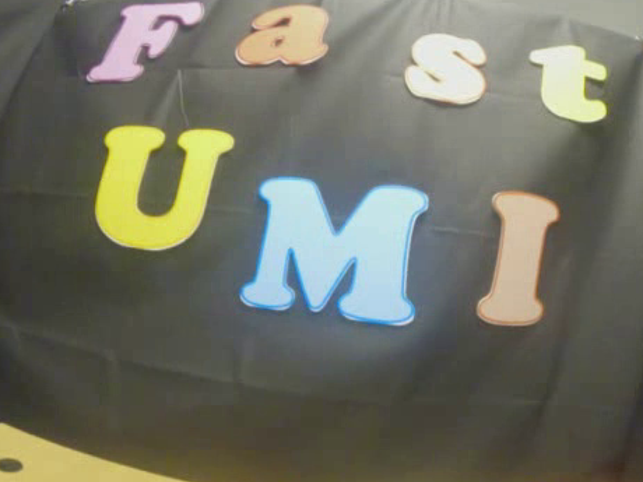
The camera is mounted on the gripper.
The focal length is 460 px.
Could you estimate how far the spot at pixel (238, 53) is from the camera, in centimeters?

about 100.3cm

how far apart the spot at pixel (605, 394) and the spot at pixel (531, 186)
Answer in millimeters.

about 534mm

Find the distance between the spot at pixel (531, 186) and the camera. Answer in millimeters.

about 858mm

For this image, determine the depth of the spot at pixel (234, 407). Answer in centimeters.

about 82.5cm

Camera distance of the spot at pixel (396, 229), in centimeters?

about 86.7cm

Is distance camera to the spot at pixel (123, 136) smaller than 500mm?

no

